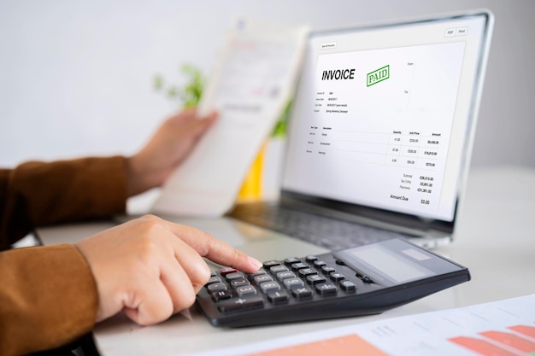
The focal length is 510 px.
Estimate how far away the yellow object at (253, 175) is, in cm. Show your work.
Edges: (263, 144), (258, 201)
True span ≈ 11.2 cm
Span in the image = √((263 - 258)² + (201 - 144)²) = 57 px
Depth = focal length × true span / span in the image = 510 × 11.2 / 57 = 100.2 cm
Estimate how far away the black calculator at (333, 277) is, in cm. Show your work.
Edges: (197, 304), (464, 266)
True span ≈ 22.1 cm
Span in the image = √((464 - 197)² + (304 - 266)²) = 270 px
Depth = focal length × true span / span in the image = 510 × 22.1 / 270 = 41.7 cm
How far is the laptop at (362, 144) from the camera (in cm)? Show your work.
Edges: (234, 207), (459, 205)
True span ≈ 25.1 cm
Span in the image = √((459 - 234)² + (207 - 205)²) = 225 px
Depth = focal length × true span / span in the image = 510 × 25.1 / 225 = 56.9 cm
